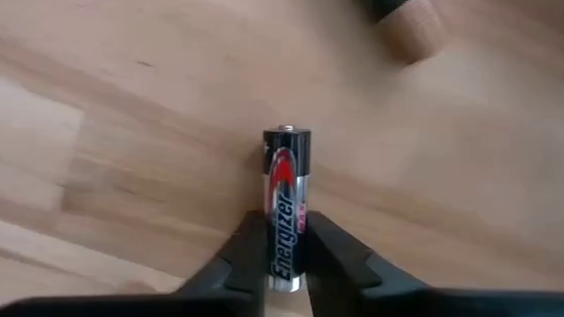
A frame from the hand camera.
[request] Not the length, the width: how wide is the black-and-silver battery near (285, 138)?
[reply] Something like 1.1cm.
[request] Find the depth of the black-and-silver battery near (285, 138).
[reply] Its depth is about 8.7cm.
